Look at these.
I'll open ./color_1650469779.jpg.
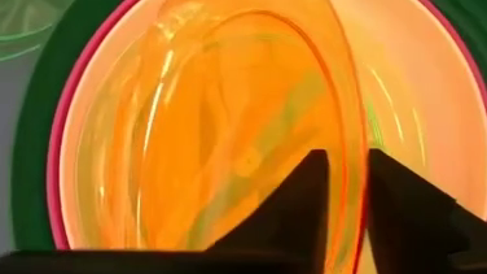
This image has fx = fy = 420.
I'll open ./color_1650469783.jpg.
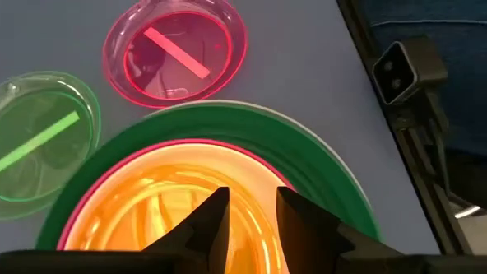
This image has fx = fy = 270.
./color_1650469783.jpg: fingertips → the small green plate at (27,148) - 11 inches
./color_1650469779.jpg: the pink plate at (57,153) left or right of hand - left
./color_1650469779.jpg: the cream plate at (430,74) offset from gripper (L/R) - right by 2 inches
